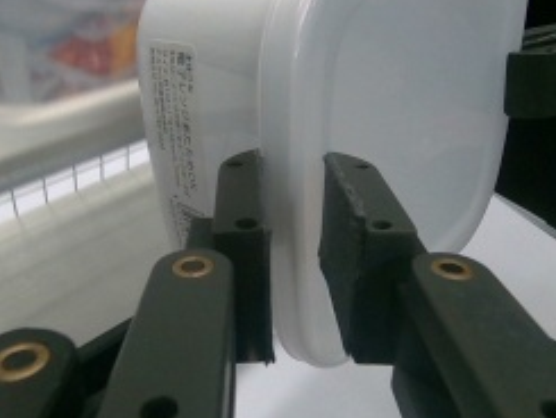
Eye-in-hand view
**Question:** Check which of the point at (125,312) and the point at (103,30) is farther from the camera. Answer in JSON.
**Answer:** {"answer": "point at (125,312)"}

**Question:** Which is closest to the camera between the point at (355,305) and the point at (30,85)? Answer in JSON.
**Answer:** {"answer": "point at (355,305)"}

**Question:** I want to know how far the point at (225,328) is from the camera. Report lengths in centimeters. Answer in JSON.
**Answer:** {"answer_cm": 6}

**Question:** Report the depth value at the point at (80,67). Report lengths in centimeters. Answer in JSON.
**Answer:** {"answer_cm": 17}

